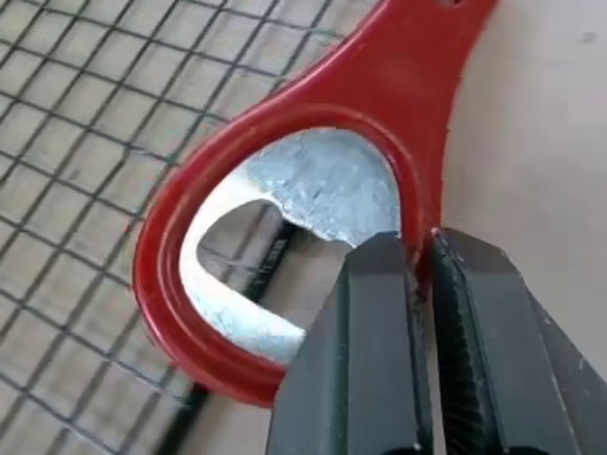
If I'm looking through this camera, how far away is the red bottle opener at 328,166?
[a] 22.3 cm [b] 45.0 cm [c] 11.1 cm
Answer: [c] 11.1 cm
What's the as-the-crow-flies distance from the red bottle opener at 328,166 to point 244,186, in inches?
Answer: 0.6 in
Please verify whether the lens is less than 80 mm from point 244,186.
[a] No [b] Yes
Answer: [a] No
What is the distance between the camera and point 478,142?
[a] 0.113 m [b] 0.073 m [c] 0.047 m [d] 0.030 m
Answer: [a] 0.113 m
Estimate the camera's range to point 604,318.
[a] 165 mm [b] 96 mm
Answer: [b] 96 mm
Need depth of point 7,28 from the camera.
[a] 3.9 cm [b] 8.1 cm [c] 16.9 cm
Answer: [c] 16.9 cm
